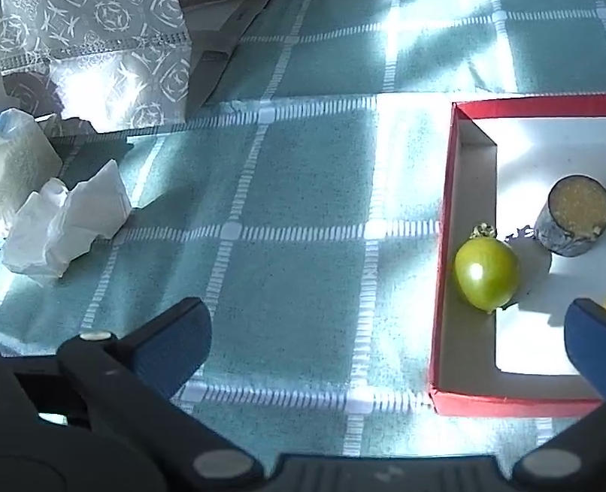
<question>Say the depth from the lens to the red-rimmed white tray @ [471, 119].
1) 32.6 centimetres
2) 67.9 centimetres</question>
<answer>1</answer>
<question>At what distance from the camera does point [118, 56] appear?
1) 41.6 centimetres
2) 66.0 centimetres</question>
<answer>1</answer>
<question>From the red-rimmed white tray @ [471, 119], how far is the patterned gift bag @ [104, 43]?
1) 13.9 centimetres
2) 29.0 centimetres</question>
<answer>2</answer>
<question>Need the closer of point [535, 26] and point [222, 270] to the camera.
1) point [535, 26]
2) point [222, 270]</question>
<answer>2</answer>
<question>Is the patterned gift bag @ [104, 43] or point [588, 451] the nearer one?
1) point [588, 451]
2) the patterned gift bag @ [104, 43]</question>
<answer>1</answer>
